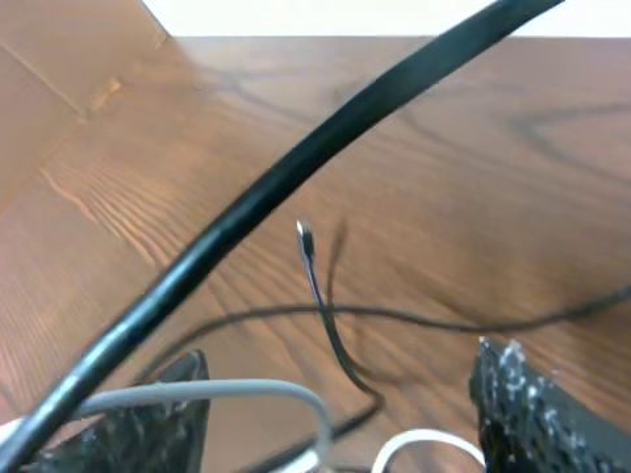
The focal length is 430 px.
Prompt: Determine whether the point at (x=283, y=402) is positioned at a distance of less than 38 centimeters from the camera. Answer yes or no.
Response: yes

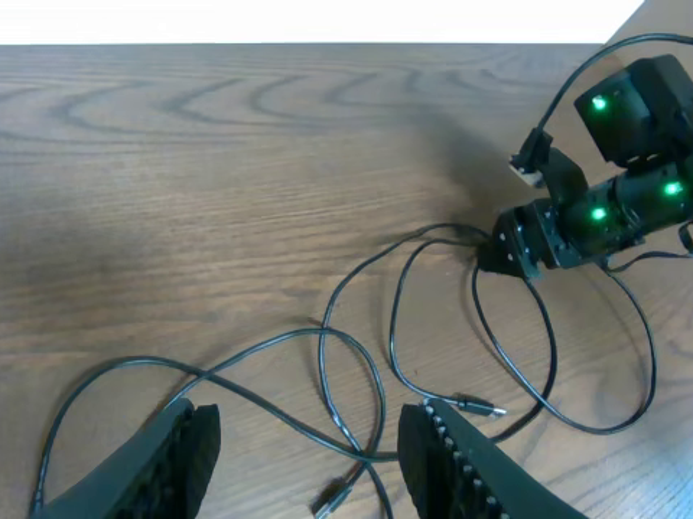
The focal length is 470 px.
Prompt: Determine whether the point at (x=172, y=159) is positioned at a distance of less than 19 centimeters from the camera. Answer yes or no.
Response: no

